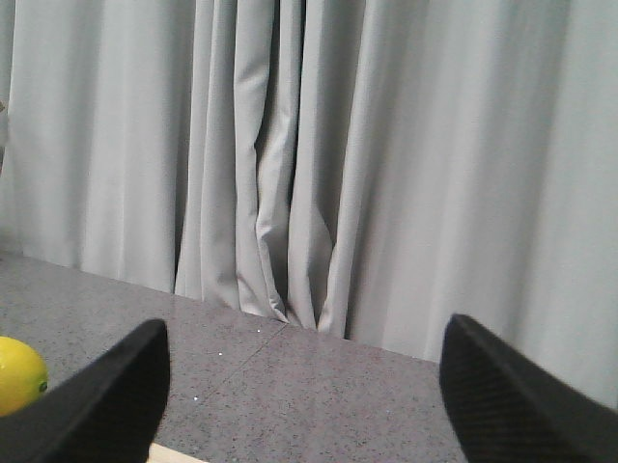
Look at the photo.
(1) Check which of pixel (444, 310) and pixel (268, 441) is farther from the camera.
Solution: pixel (444, 310)
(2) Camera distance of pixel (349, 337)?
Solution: about 691 mm
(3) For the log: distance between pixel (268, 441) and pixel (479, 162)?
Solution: about 397 mm
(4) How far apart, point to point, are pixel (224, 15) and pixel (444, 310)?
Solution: about 494 mm
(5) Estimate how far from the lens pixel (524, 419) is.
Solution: about 79 mm
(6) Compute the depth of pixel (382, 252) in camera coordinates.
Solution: about 664 mm
